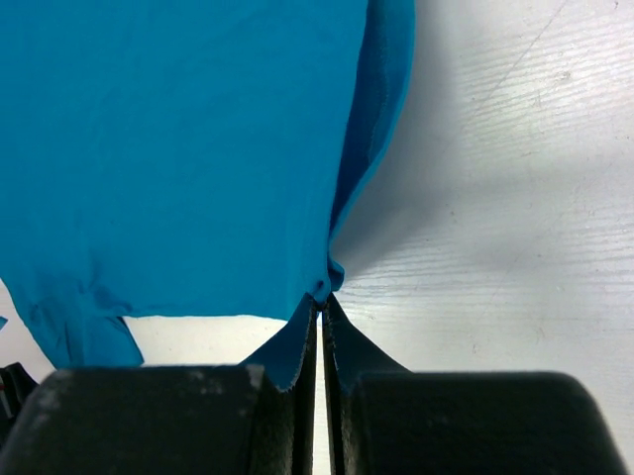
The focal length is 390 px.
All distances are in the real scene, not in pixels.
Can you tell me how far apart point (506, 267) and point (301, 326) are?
5.64 inches

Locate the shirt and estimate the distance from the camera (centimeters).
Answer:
[177,149], 30.4 centimeters

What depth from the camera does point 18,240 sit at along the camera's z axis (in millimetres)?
476

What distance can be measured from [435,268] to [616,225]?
8.8 centimetres

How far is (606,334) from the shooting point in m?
0.190

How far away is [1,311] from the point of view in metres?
0.547

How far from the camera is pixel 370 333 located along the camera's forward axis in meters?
0.256

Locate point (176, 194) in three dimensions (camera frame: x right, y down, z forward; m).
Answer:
(-0.121, -0.040, 0.316)

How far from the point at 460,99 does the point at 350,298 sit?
13.6 cm

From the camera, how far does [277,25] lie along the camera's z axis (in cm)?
23.9

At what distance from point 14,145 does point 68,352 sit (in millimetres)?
246

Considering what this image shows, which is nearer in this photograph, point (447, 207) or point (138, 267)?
point (447, 207)

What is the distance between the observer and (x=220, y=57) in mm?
265

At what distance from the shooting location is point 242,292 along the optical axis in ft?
1.000

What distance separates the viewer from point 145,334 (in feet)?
1.271

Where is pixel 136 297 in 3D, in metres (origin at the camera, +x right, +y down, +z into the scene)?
(-0.183, 0.052, 0.376)

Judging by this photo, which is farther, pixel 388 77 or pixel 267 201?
pixel 267 201

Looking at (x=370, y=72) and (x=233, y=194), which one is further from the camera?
(x=233, y=194)
